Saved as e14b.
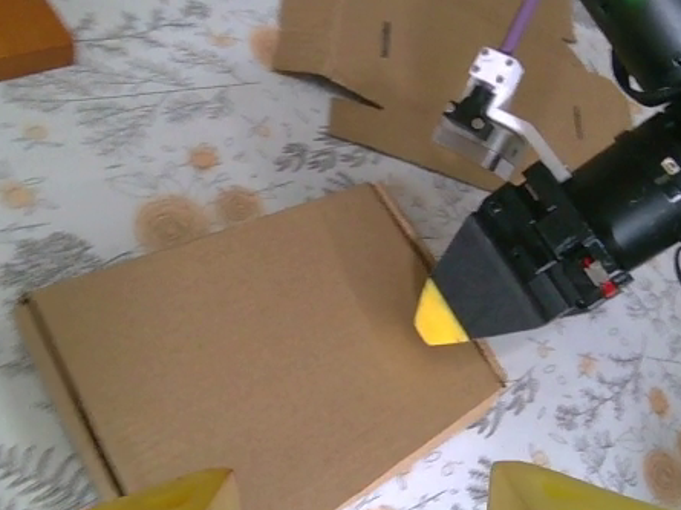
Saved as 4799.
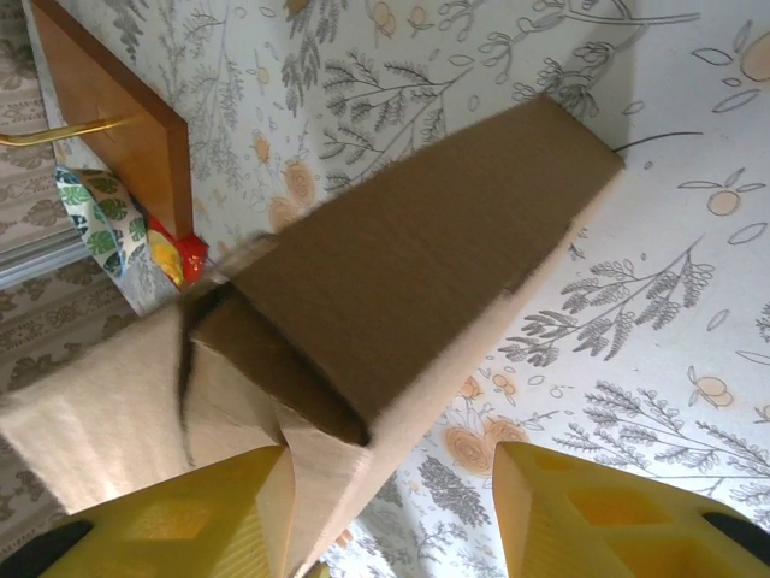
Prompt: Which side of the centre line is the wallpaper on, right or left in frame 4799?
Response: Right

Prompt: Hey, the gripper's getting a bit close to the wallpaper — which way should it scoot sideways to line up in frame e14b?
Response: Left

